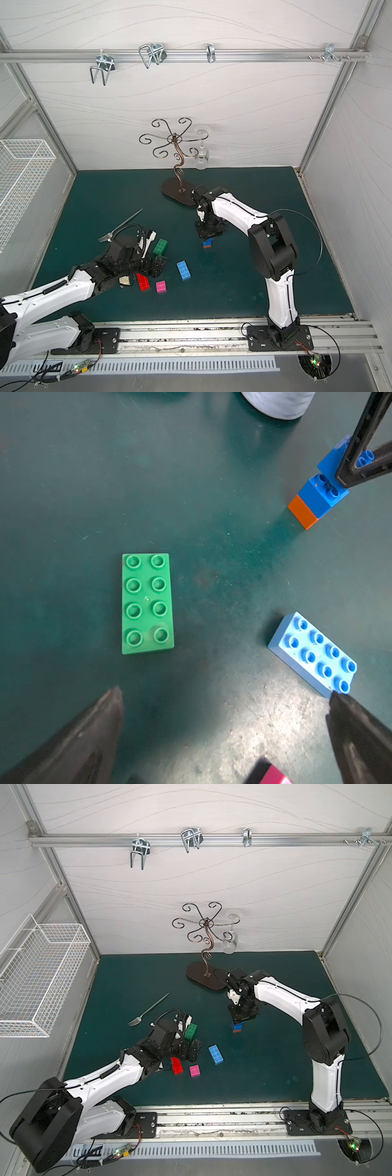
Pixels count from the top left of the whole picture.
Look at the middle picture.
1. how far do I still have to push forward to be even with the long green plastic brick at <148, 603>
6.2 centimetres.
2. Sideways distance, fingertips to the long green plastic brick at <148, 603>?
Approximately 5.2 centimetres left.
